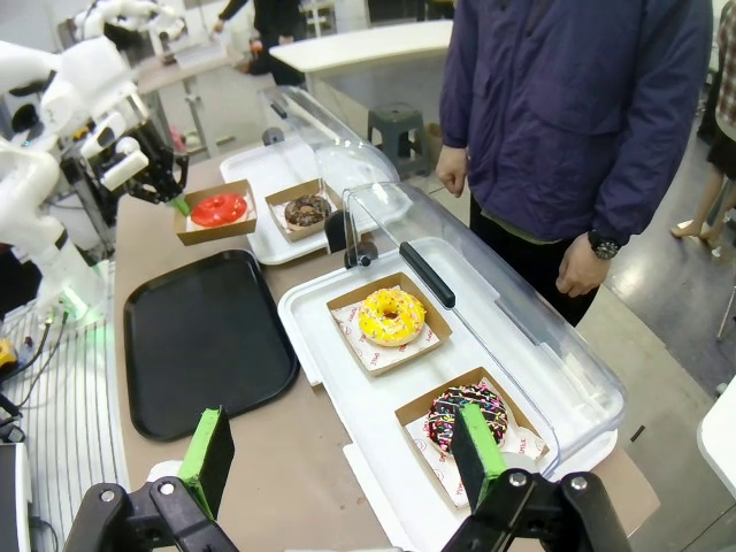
1. Depth of pixel (258, 334) from the viewer, in cm?
62.2
2. Tell me: pixel (581, 204) or pixel (12, 337), which is nearer the camera?
pixel (581, 204)
3. How far from the camera would you say pixel (600, 144) is, in cm?
49.7
4. I'd like the distance from the camera to pixel (240, 432). I need it in cm.
50.5
